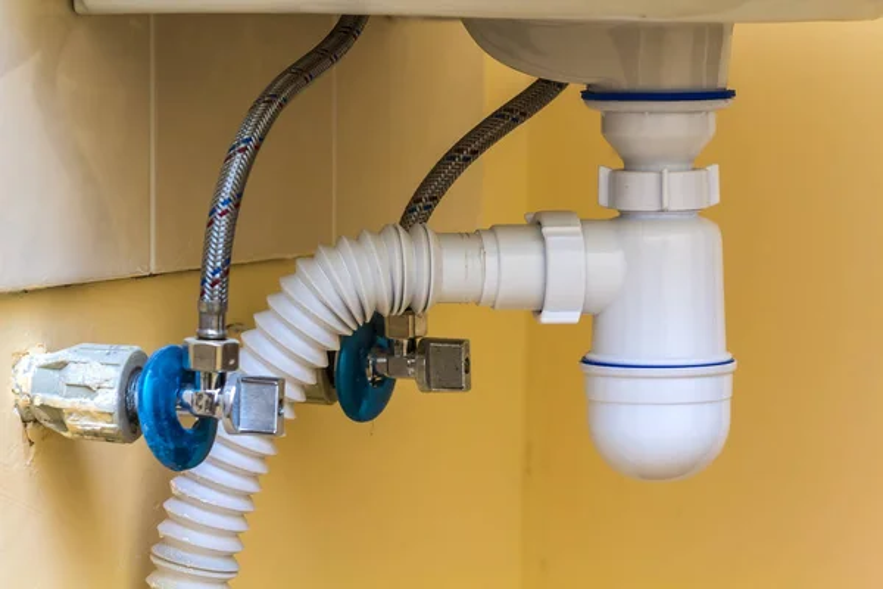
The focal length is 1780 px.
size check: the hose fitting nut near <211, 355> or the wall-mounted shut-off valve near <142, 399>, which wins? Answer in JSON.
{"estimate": "wall-mounted shut-off valve"}

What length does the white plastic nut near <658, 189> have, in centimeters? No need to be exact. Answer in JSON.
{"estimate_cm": 6}

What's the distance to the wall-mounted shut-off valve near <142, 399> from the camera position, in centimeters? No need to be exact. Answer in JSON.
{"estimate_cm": 77}

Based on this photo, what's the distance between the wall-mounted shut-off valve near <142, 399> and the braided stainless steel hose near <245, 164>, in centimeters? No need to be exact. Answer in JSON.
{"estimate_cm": 11}

